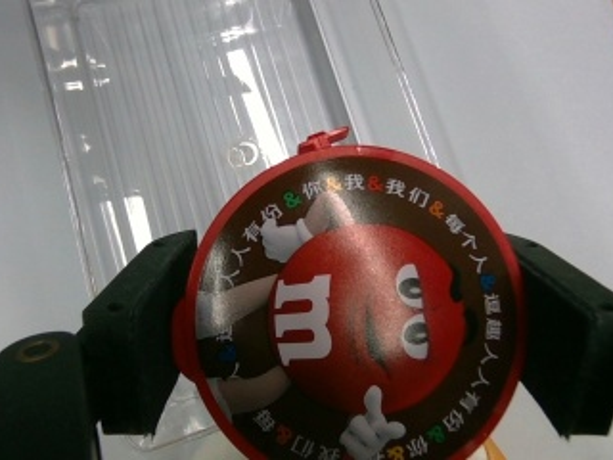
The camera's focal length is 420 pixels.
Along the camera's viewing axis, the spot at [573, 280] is 6.9 centimetres out.
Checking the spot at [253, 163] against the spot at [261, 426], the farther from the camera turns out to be the spot at [253, 163].
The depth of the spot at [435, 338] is 6.8 centimetres.
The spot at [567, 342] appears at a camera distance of 6.5 centimetres.
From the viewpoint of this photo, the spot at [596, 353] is 6.1 centimetres away.
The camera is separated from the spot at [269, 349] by 6.8 centimetres.
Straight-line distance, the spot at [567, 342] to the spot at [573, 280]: 1.0 centimetres.
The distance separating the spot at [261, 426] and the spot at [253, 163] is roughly 20.0 centimetres.
